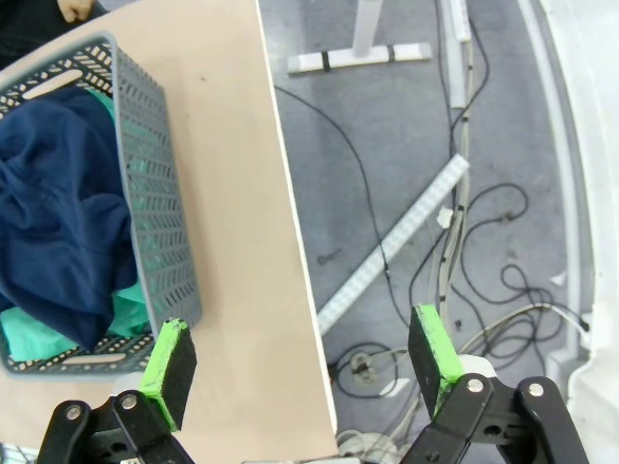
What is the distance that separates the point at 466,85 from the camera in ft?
4.043

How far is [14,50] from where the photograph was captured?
522mm

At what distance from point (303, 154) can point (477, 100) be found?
25.89 inches

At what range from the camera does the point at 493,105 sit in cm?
123.0

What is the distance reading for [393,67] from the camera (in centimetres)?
125.0

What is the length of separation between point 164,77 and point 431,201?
1028mm

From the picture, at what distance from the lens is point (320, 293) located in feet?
4.296

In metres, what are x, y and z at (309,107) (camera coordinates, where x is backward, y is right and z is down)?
(-1.275, 0.000, -0.427)

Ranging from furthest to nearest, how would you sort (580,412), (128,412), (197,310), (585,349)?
(585,349) → (580,412) → (197,310) → (128,412)

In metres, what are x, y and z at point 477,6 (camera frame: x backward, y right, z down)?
(-1.208, 0.647, -0.870)

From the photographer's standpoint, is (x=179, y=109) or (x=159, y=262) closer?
(x=159, y=262)

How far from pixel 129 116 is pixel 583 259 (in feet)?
4.868

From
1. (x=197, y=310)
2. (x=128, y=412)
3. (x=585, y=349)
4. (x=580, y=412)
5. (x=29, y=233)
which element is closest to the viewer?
(x=128, y=412)

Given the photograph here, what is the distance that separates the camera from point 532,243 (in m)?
1.232

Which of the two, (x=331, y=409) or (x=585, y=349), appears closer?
(x=331, y=409)

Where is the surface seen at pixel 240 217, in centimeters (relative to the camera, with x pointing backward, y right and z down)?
(-39.3, -7.1, -1.5)

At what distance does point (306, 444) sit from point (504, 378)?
1.170 m

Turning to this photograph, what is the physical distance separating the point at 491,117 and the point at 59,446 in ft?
4.723

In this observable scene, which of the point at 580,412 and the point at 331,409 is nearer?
the point at 331,409

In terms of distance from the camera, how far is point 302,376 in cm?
39.7

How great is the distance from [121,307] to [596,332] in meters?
1.444

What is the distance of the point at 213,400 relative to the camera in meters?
0.406

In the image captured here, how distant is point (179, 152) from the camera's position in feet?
1.294
